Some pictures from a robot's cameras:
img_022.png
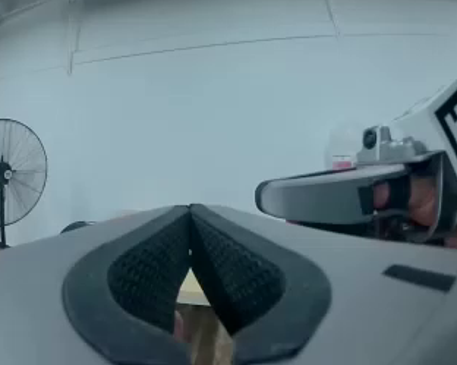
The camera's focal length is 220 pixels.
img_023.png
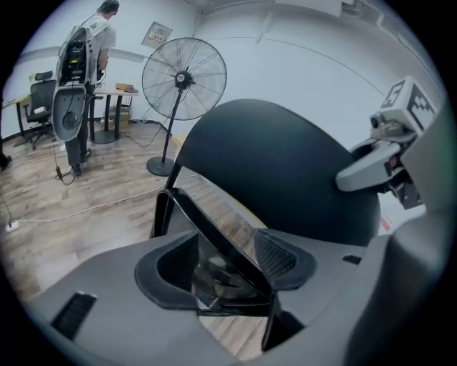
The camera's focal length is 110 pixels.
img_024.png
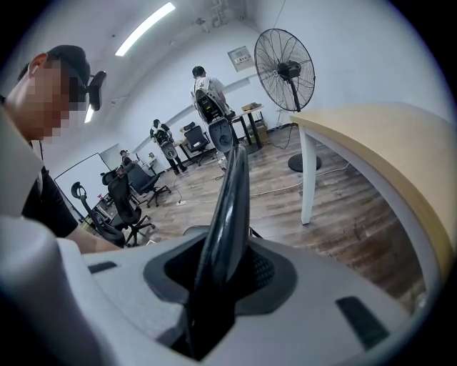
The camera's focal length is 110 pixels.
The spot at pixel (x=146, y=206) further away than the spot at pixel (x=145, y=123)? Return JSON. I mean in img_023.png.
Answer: {"estimate": false}
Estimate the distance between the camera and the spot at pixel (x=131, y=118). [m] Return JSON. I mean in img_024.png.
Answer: {"estimate_m": 2.82}
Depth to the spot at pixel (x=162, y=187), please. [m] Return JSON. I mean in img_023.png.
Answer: {"estimate_m": 1.07}
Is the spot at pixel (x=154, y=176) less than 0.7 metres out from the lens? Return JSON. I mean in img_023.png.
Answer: {"estimate": false}
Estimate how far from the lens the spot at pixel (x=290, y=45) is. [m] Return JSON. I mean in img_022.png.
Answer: {"estimate_m": 1.69}
